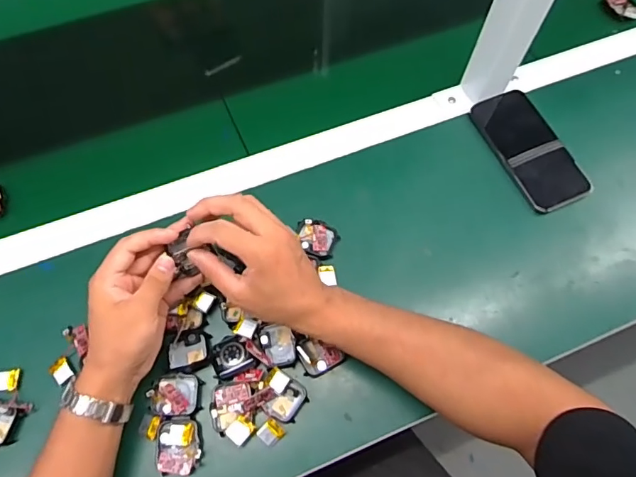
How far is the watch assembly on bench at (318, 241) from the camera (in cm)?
51.4
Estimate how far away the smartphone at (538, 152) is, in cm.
56.7
